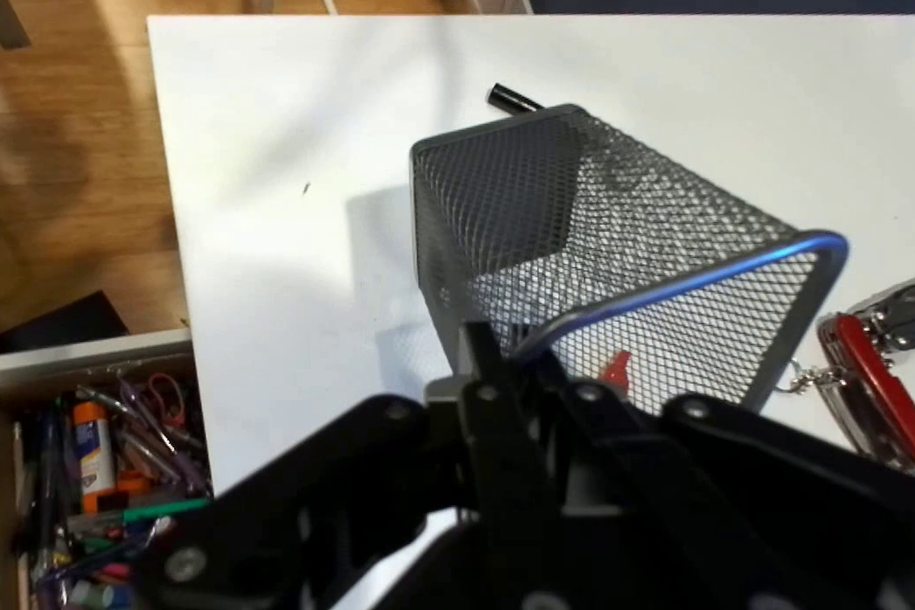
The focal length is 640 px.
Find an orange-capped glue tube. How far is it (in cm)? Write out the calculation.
Pixel: (91, 419)
Opposite edges: (87, 402), (99, 495)
Span in the image = sqrt((99 - 87)**2 + (495 - 402)**2) = 94 px
Actual span ~ 8.3 cm
Depth = focal length * actual span / span in the image = 640 * 8.3 / 94 = 56.5 cm
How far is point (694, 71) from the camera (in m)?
0.41
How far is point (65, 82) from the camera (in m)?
1.13
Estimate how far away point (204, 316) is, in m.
0.30
